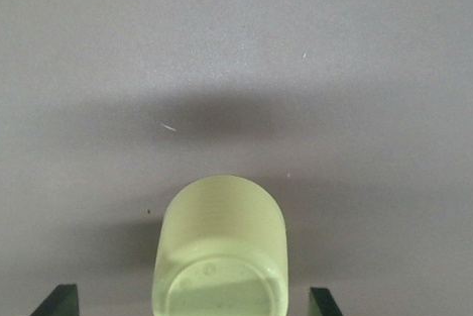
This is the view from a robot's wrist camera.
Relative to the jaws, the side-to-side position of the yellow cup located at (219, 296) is 9 mm right.
